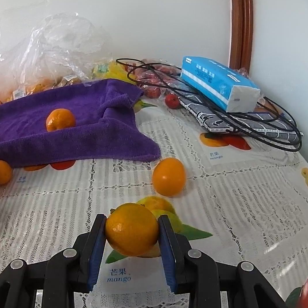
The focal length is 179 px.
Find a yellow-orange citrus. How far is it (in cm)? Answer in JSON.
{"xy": [132, 233], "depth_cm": 9.7}
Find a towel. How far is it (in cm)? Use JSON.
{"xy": [90, 139], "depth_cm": 20.2}
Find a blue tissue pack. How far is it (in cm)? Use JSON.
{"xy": [218, 83], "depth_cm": 24.9}
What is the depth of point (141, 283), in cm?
11.1
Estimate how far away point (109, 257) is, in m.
0.127
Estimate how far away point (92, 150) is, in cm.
20.9
